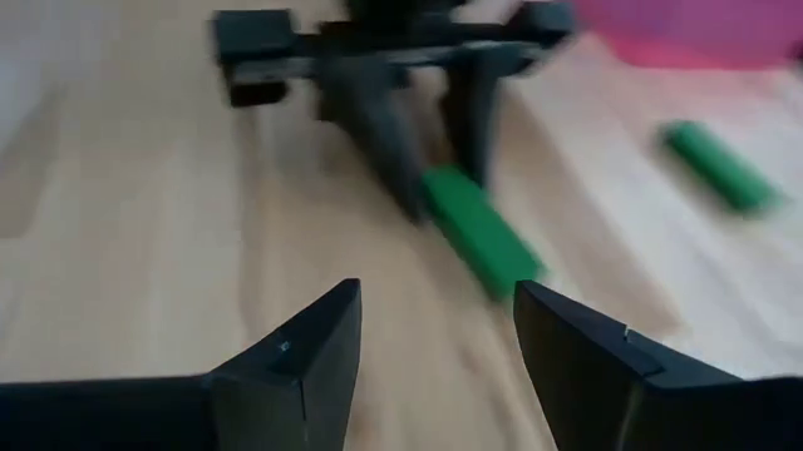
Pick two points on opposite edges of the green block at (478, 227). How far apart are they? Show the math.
Actual size: about 2.7 cm
Edge pixels: (453, 247), (497, 213)
Size in the image = sqrt((497 - 453)^2 + (247 - 213)^2) = 56 px
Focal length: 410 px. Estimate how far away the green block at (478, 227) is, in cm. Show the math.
Distance from the camera = focal length * actual size / size in the image = 410 * 2.7 / 56 = 19.8 cm
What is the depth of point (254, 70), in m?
0.174
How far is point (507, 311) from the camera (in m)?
0.181
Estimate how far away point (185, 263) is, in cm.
17.3
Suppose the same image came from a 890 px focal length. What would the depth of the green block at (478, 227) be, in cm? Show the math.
Distance from the camera = focal length * actual size / size in the image = 890 * 2.7 / 56 = 42.9 cm
